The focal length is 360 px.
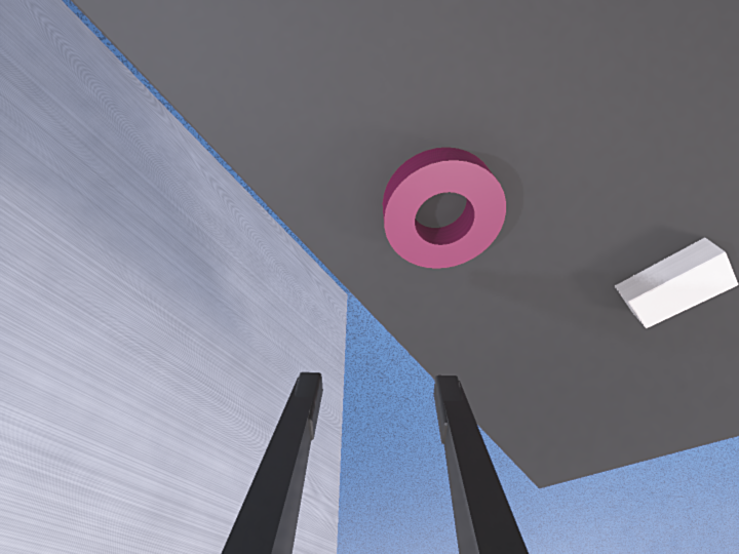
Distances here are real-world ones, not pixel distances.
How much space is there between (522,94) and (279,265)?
2.294 ft

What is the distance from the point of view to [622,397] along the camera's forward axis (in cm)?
33.4

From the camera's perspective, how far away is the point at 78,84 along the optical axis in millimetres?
566

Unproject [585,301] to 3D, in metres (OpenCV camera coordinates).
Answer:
(0.154, 0.017, 0.258)

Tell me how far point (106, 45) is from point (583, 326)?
881 millimetres

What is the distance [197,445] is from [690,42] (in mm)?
562

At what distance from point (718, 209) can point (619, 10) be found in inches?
5.45

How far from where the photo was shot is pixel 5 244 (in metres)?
0.38

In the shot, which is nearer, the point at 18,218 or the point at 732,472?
the point at 18,218

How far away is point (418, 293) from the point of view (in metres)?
0.25

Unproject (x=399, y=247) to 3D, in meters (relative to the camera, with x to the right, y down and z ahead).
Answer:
(0.017, -0.016, 0.204)

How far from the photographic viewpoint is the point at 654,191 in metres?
0.21

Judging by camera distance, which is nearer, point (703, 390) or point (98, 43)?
point (703, 390)

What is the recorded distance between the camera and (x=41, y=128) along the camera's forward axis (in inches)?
18.82

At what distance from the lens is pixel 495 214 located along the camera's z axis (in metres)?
0.19

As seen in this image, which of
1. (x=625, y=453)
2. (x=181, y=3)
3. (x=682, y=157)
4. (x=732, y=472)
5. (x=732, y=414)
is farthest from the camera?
(x=732, y=472)

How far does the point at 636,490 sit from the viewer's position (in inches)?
76.68
